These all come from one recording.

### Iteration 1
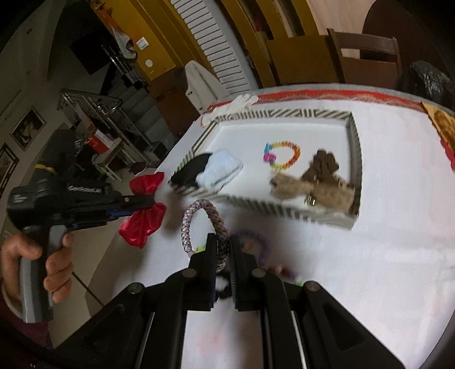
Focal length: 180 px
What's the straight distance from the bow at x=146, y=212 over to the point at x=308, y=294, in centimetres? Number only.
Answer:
19.8
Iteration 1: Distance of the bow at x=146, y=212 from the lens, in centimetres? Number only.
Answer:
20.5
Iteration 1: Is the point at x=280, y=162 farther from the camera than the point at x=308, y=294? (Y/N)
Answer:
Y

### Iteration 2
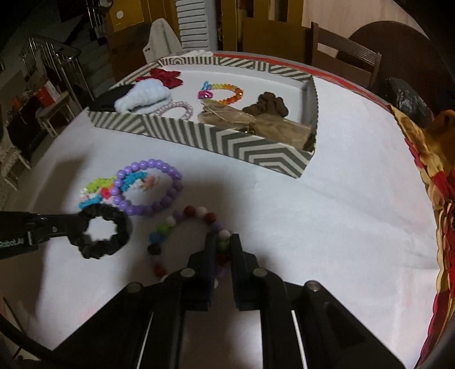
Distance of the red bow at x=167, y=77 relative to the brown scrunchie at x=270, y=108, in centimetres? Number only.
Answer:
21.6
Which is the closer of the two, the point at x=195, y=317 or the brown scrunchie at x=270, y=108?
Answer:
point at x=195, y=317
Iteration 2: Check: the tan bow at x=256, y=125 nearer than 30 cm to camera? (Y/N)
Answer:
Y
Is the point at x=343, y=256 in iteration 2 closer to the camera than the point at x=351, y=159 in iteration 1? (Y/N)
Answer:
Y
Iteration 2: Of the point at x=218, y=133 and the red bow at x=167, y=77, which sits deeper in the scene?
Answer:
red bow at x=167, y=77
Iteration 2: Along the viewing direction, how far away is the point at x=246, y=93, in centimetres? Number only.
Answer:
24.0
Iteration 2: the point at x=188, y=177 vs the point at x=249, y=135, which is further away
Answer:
point at x=188, y=177
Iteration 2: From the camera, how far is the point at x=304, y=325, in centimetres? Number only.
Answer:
5.1
